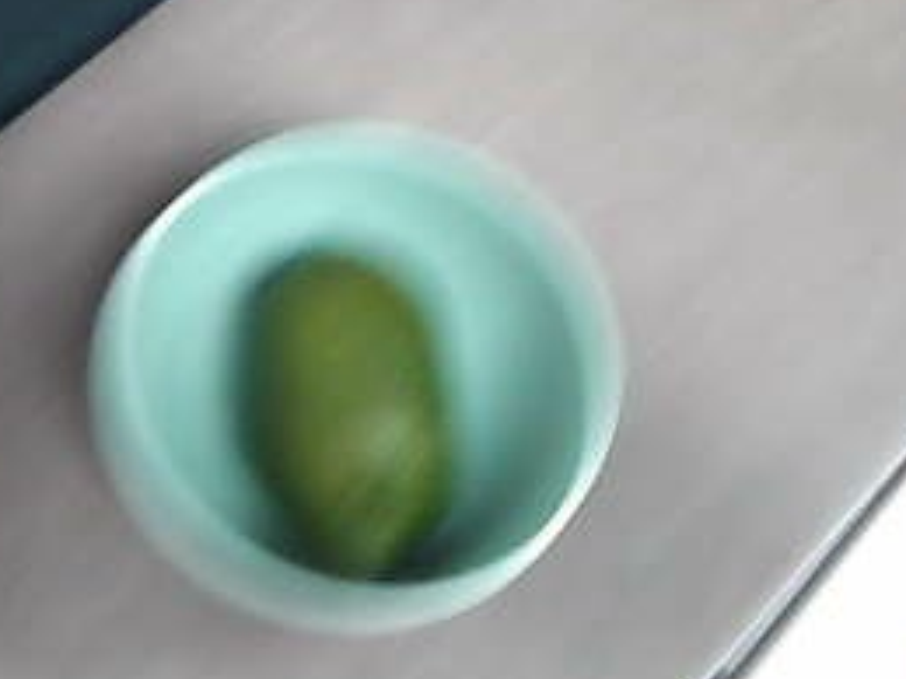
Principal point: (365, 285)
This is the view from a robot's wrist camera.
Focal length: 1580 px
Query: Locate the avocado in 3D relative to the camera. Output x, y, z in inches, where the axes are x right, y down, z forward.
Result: (-0.2, 1.2, 14.9)
